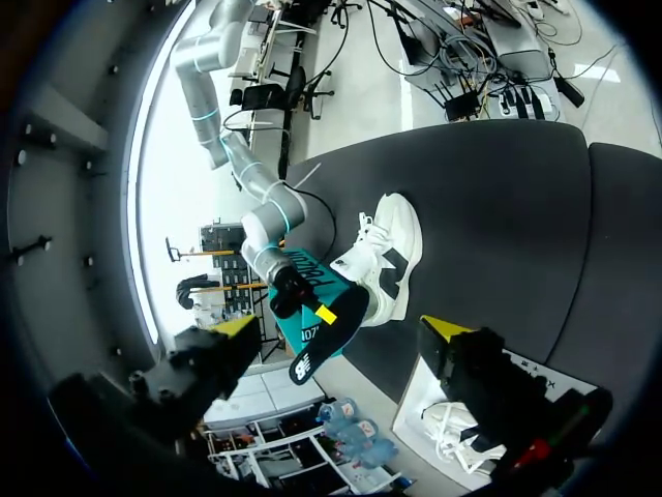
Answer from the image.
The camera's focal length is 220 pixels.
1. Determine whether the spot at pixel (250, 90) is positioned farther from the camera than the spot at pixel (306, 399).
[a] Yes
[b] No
b
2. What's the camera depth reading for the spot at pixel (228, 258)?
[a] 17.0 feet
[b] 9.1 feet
b
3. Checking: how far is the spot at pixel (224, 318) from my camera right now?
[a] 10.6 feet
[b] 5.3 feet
a
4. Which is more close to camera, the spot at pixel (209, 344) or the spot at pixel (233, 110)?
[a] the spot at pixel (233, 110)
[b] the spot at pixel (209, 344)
b
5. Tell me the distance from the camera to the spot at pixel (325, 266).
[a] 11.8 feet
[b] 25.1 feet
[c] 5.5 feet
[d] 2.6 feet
d
